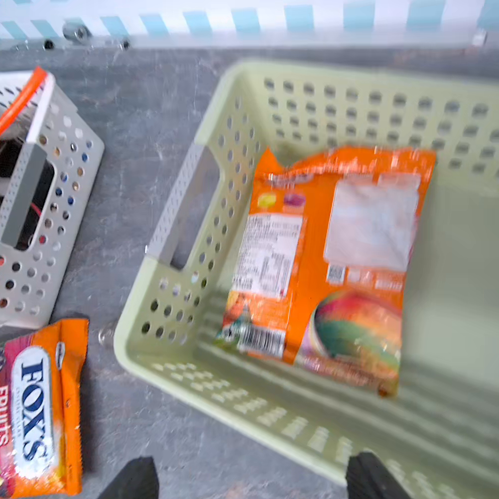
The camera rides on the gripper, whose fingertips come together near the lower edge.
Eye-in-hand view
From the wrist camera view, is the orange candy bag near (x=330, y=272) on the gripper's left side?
no
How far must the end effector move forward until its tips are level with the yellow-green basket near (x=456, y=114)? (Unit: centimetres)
Estimated 16.9 cm.
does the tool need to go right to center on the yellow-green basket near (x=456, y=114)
yes
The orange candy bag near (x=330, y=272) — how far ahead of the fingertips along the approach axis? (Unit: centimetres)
15.7 cm more.
